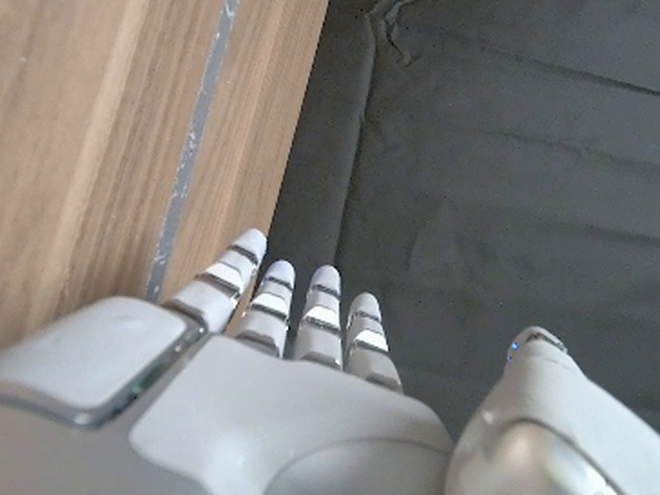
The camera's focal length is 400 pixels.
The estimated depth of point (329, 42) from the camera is 51.8cm.
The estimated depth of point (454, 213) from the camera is 49.7cm.
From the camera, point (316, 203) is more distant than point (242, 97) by 19.8cm.
